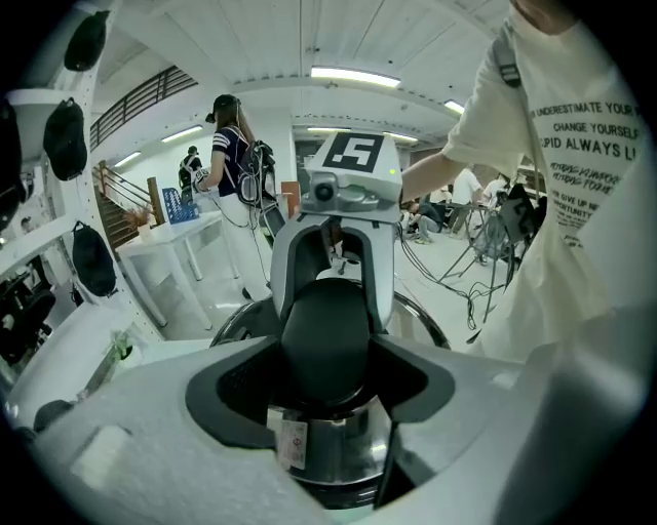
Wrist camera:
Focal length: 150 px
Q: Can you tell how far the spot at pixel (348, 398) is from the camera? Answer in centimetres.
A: 7.0 cm
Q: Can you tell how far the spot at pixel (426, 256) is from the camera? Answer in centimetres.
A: 208.6 cm
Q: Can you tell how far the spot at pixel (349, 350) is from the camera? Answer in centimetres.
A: 7.2 cm
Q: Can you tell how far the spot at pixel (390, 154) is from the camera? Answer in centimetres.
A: 12.1 cm
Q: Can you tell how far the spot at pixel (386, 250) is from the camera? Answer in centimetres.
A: 12.3 cm
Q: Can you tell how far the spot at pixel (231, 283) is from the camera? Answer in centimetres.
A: 156.3 cm
